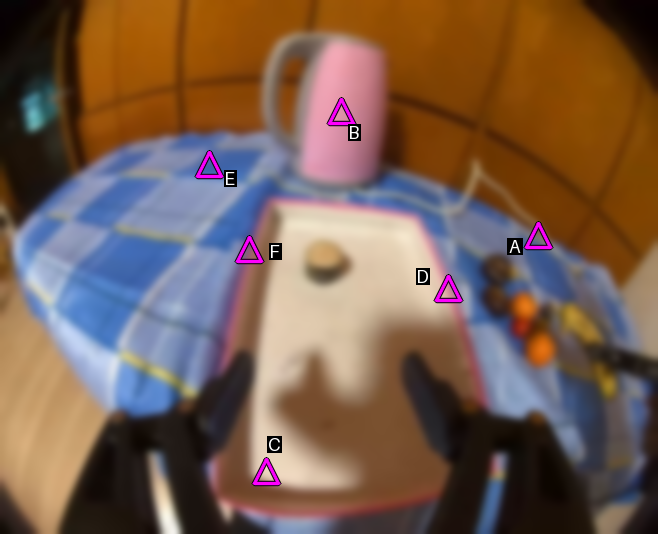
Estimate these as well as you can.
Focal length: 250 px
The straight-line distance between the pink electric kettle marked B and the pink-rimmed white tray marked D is 25.8 centimetres.
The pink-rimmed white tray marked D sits 22.3 centimetres from the camera.
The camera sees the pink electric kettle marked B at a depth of 27.6 centimetres.
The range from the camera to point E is 40.1 centimetres.
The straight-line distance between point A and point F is 58.9 centimetres.
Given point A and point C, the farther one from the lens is point A.
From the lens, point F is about 21.9 centimetres away.
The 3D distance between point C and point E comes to 47.9 centimetres.
